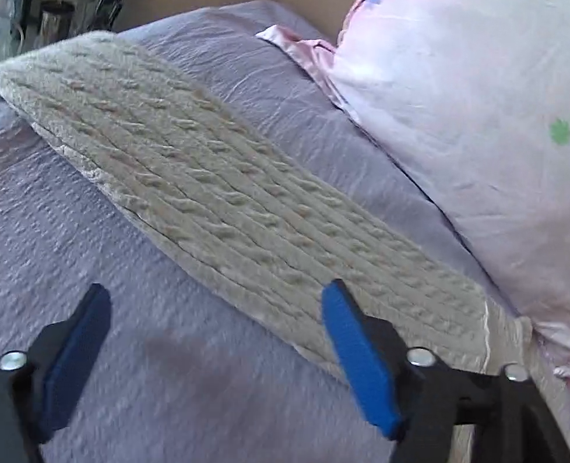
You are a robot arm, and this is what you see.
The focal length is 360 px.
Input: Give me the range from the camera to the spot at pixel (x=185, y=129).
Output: 17.3 centimetres
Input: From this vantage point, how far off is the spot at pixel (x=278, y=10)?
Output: 34.4 centimetres
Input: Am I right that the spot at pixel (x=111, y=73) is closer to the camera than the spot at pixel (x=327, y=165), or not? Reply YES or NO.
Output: YES
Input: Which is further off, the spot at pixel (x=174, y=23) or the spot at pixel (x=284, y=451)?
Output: The spot at pixel (x=174, y=23)
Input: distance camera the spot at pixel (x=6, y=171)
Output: 11.0 centimetres
